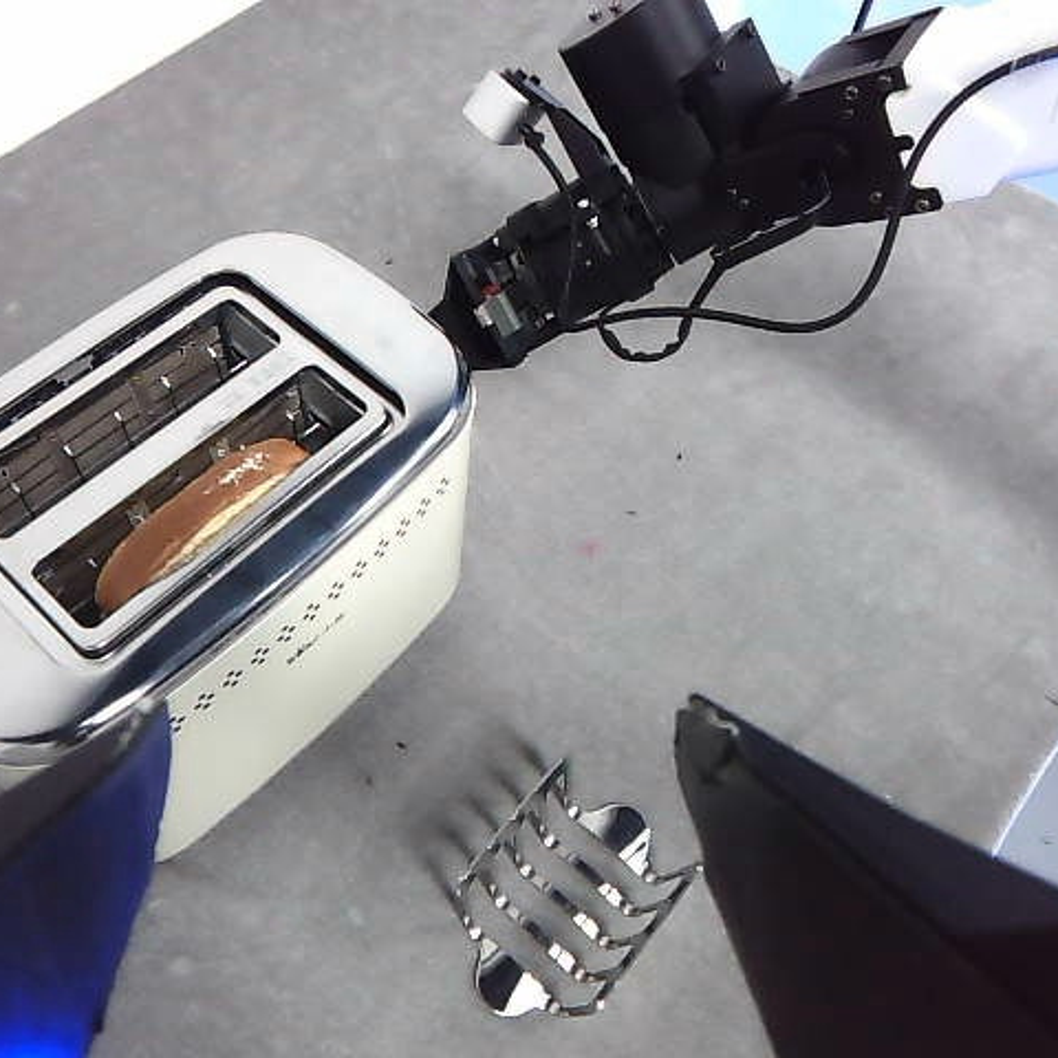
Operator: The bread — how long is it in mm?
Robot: 99
